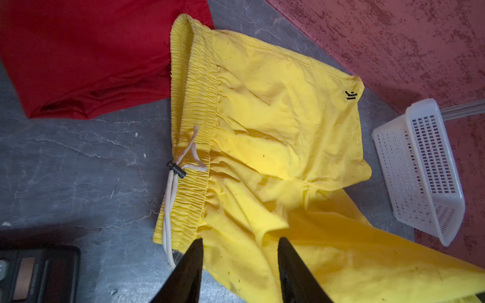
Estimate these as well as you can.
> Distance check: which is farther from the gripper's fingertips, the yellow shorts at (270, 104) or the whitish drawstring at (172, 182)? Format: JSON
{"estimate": "yellow shorts"}
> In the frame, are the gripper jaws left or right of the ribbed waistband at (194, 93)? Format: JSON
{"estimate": "right"}
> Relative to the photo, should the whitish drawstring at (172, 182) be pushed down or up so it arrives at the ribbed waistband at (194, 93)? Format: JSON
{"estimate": "up"}
